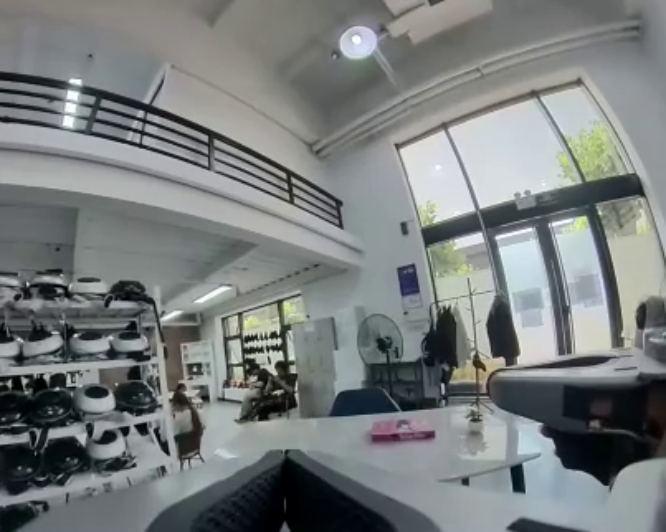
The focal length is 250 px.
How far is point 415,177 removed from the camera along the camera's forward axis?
4653 millimetres

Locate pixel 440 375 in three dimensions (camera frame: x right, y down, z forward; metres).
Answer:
(1.604, 1.496, 3.322)

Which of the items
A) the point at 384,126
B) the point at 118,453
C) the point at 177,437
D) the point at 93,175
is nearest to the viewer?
the point at 118,453

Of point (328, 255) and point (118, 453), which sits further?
point (328, 255)

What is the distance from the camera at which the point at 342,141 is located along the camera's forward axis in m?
4.996

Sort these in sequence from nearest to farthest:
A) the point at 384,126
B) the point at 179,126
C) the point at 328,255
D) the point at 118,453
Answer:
the point at 118,453, the point at 179,126, the point at 328,255, the point at 384,126

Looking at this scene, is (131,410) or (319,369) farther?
(319,369)

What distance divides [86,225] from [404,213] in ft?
14.458

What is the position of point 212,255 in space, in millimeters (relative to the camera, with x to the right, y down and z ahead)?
(-1837, -226, 3604)

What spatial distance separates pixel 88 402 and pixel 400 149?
5846 mm

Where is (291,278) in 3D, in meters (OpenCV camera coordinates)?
(-0.880, 0.253, 5.352)

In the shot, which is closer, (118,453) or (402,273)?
(118,453)

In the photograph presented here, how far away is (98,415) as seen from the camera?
1006 mm

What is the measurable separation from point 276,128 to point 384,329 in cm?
401.5

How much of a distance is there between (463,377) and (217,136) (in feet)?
15.350

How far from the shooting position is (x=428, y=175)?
14.861 ft

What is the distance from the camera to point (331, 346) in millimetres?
4267

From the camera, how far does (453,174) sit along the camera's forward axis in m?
4.309

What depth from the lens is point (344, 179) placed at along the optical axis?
5.175 meters

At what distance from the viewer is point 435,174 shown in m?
4.473

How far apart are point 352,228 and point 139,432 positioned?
14.903 feet

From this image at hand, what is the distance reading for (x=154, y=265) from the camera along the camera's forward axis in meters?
3.354

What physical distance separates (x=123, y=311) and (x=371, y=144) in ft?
16.570
